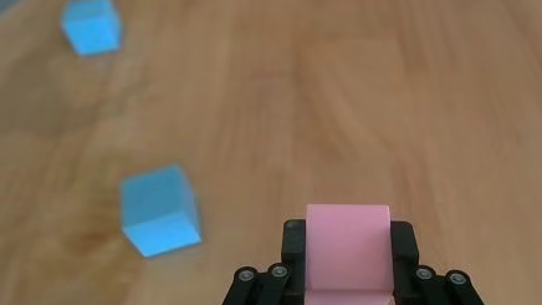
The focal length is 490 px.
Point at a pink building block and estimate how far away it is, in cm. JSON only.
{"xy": [347, 254], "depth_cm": 16.2}
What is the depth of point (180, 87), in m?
0.34
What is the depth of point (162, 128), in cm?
31.4
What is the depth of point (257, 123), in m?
0.31
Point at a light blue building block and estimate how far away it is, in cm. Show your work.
Position in the image: (160, 208)
Edges: (147, 171), (169, 250)
Apparent span = √((169 - 147)² + (250 - 171)²) = 82 px
Real span ≈ 4.2 cm
Distance from the camera = focal length · real span / apparent span = 490 · 4.2 / 82 = 25.1 cm
